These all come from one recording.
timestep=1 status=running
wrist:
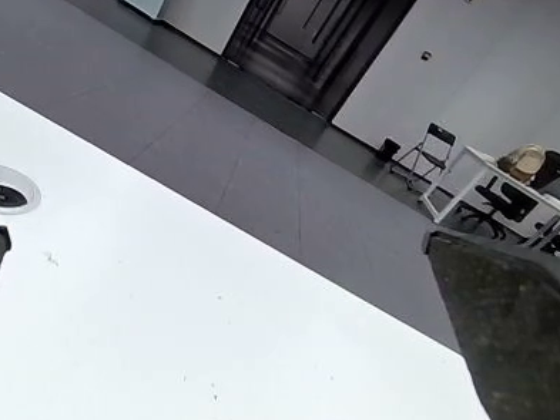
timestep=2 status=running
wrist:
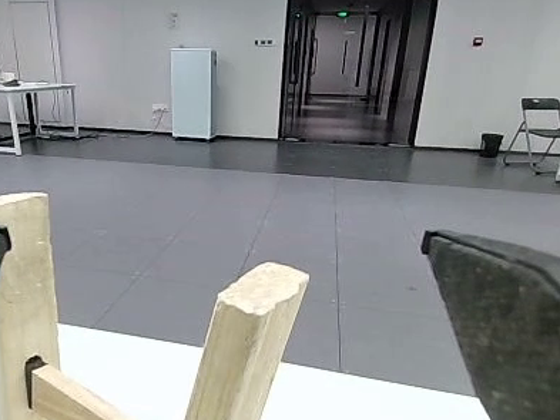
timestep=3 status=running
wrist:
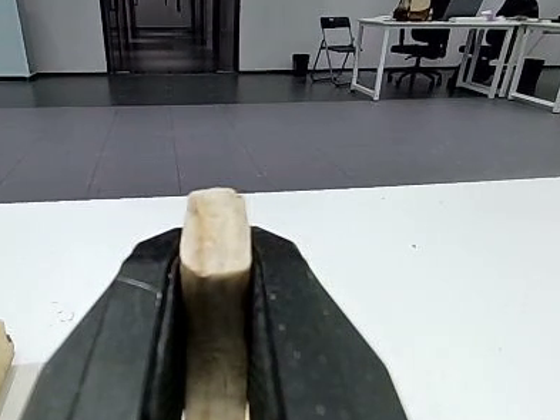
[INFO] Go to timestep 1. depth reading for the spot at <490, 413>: 8.1 centimeters
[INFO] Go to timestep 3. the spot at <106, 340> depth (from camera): 5.7 centimeters
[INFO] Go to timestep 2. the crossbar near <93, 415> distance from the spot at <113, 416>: 0.9 centimeters
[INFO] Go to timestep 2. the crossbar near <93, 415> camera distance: 17.4 centimeters
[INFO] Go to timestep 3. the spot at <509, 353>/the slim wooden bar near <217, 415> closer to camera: the slim wooden bar near <217, 415>
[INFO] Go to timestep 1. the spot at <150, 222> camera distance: 35.9 centimeters
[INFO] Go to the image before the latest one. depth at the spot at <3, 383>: 17.8 centimeters
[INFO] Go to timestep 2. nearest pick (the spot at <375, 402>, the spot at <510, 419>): the spot at <510, 419>
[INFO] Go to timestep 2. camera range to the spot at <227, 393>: 12.9 centimeters
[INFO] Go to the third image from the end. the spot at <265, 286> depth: 38.3 centimeters
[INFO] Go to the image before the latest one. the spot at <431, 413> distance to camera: 42.9 centimeters
